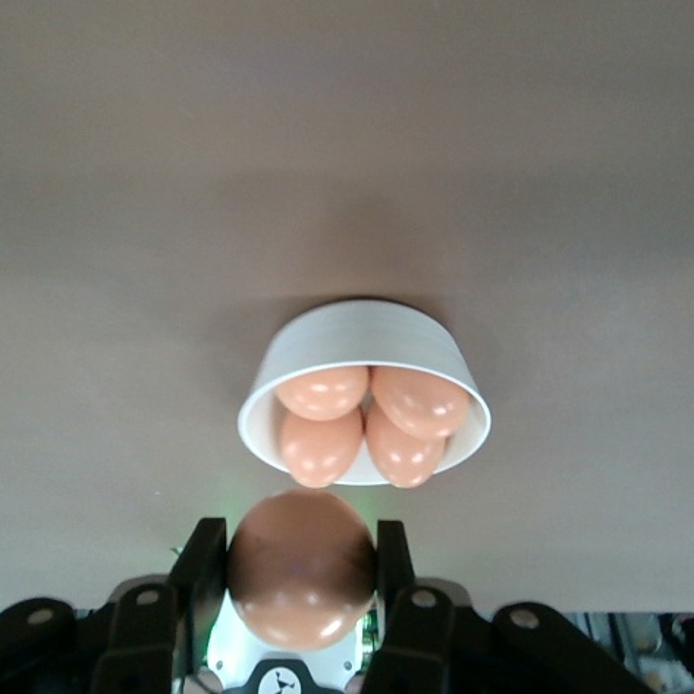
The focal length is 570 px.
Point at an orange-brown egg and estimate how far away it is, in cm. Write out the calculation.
Pixel: (302, 567)
Endpoints: (301, 489), (301, 650)
Apparent span = 650 - 489 = 161 px
Physical span ≈ 3.9 cm
Depth = focal length × physical span / apparent span = 570 × 3.9 / 161 = 13.8 cm
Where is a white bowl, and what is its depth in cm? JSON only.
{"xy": [358, 347], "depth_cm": 23.0}
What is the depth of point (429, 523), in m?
0.49
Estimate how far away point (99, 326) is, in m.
0.28
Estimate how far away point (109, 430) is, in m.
0.36
